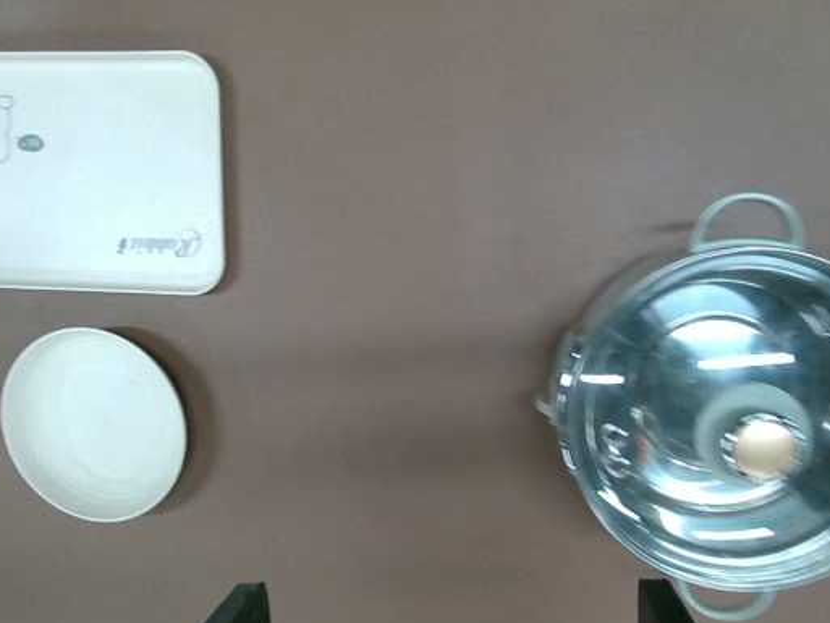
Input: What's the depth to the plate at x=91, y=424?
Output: 64.2 cm
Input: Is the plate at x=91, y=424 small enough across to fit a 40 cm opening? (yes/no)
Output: yes
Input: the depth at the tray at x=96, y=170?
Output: 59.4 cm
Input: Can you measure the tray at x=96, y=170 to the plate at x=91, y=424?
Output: 25.5 cm
